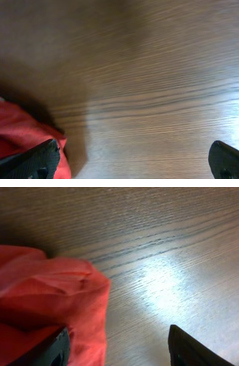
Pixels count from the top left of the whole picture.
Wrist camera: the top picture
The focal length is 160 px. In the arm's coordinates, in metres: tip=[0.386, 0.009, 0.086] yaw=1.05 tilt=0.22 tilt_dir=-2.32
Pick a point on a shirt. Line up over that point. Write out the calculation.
Shirt: at (6, 132)
Going straight down, the gripper lands at: (152, 89)
Error right in the image ~ -0.170 m
Error up in the image ~ -0.055 m
Image right, in the arm's axes = (cos(yaw), sin(yaw)) = (cos(1.05), sin(1.05)) = (0.498, 0.867)
Image up, in the arm's axes = (-sin(yaw), cos(yaw)) = (-0.867, 0.498)
Move = error right * image right + error up * image up = -0.170 * (0.498, 0.867) + (-0.055) * (-0.867, 0.498) = (-0.037, -0.175) m
Goal = tip + move = (0.386, 0.009) + (-0.037, -0.175) = (0.349, -0.166) m
Distance to move = sqrt((-0.037)**2 + (-0.175)**2) = 0.179 m
Lined up already (within 0.02 m)? 0.179 >= 0.02, so no
